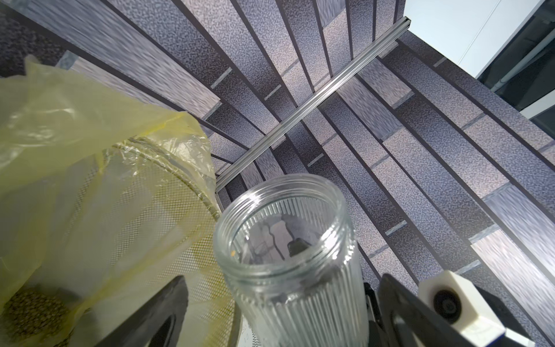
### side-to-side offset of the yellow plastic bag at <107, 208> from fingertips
Left: 20.3 centimetres.

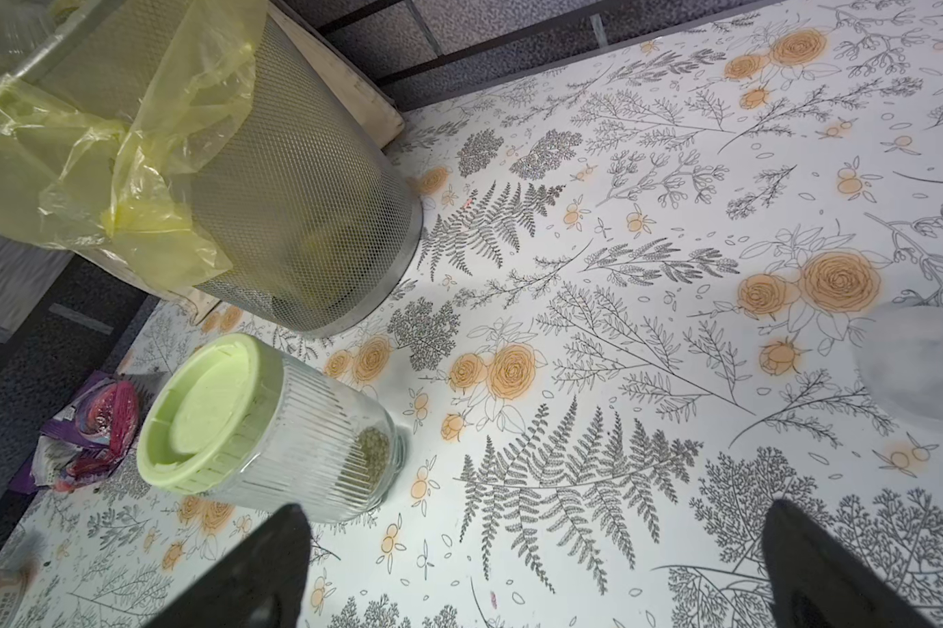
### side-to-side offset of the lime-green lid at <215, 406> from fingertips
Left: 17.4 centimetres.

